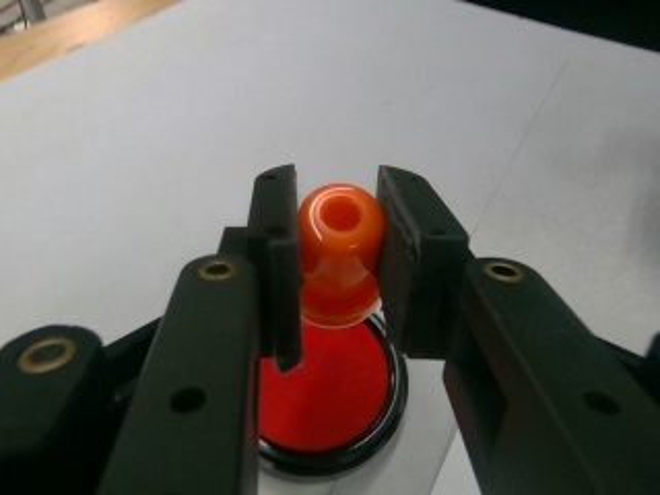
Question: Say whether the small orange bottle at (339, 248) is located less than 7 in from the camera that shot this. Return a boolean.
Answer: true

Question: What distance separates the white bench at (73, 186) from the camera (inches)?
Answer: 8.5

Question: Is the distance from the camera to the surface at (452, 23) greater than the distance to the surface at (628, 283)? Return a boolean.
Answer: true

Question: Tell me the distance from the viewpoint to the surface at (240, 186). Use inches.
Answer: 8.9

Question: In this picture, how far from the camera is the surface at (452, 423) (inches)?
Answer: 6.3

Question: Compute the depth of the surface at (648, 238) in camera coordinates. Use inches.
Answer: 9.1

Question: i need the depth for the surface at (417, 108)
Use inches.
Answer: 11.4

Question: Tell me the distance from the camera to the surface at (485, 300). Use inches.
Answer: 2.6

